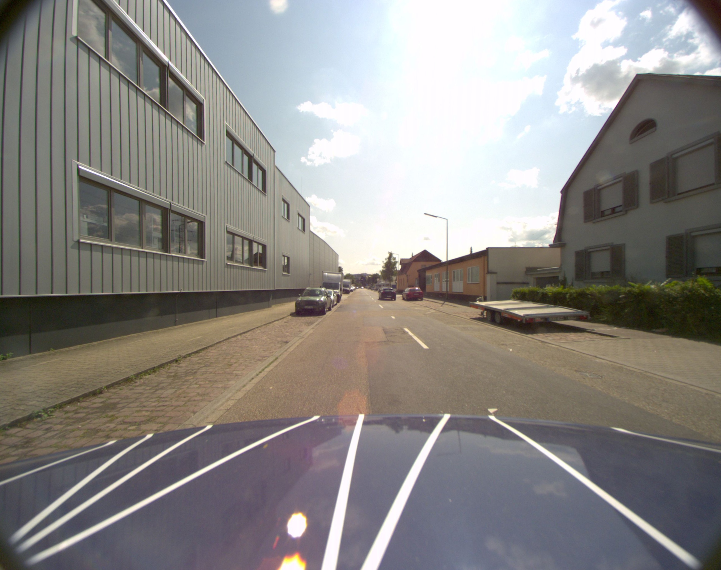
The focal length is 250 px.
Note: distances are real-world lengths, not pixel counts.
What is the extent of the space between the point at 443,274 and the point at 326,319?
18638 mm

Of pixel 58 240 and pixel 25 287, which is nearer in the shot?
pixel 25 287

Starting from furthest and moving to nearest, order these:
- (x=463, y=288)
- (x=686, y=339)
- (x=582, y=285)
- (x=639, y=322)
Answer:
1. (x=463, y=288)
2. (x=582, y=285)
3. (x=639, y=322)
4. (x=686, y=339)

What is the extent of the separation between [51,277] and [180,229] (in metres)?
4.98

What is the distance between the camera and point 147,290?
7844mm

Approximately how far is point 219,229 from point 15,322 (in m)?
7.16

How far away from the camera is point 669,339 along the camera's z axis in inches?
291

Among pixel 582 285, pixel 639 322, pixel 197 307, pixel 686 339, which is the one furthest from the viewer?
pixel 582 285

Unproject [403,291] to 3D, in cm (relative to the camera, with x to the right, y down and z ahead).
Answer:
(862, 81, 5260)

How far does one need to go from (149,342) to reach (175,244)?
419 cm

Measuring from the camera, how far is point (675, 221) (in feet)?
31.8

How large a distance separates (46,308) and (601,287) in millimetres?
20450

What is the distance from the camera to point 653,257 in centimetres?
1042

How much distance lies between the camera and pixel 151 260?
26.4 feet

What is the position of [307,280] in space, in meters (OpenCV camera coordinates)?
(-6.17, -0.86, 28.69)

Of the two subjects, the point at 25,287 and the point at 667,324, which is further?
the point at 667,324

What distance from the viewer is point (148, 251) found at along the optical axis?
28.6 ft

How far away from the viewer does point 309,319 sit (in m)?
13.6

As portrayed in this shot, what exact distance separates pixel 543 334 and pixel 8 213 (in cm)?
1365

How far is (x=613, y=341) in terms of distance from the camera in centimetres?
852

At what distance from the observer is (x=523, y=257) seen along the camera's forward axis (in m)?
18.2

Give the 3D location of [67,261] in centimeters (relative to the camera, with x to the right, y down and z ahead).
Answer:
(-680, -60, 584)

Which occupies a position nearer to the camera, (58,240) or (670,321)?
(58,240)
